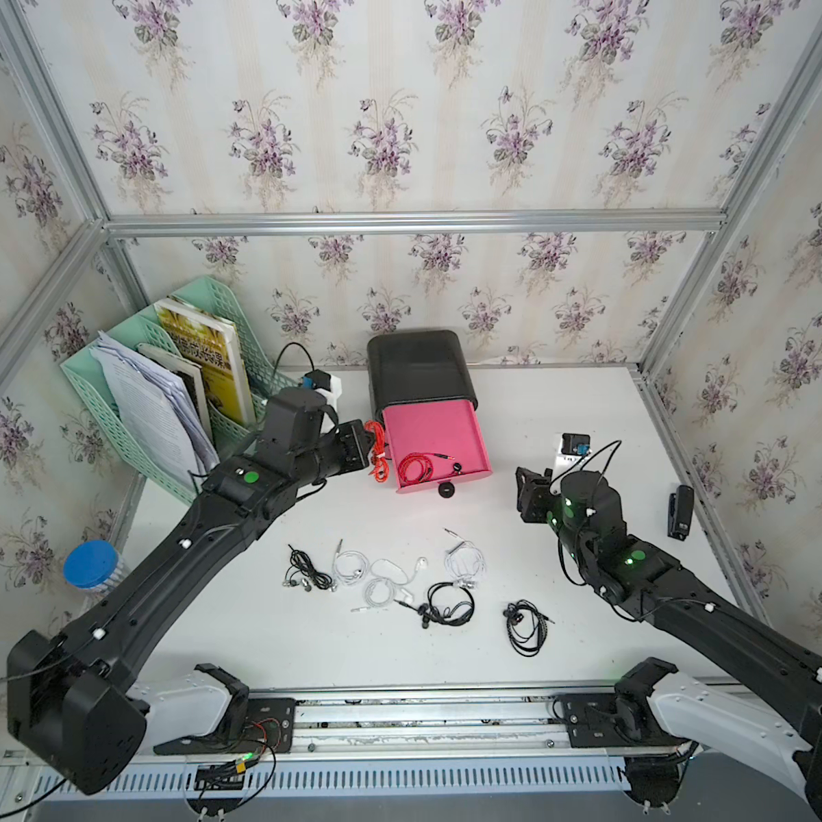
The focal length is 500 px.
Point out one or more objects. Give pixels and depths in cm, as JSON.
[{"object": "black stapler", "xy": [680, 503], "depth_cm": 95.4}, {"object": "yellow book", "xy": [212, 342], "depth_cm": 93.5}]
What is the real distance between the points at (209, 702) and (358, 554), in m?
0.363
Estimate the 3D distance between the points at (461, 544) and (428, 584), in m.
0.096
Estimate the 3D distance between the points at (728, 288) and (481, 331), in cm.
50.4
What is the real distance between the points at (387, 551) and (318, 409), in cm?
44.4
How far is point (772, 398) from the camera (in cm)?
89.4
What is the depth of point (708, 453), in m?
1.066
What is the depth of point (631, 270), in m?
1.082
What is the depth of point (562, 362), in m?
1.270
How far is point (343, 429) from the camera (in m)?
0.668
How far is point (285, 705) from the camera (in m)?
0.768
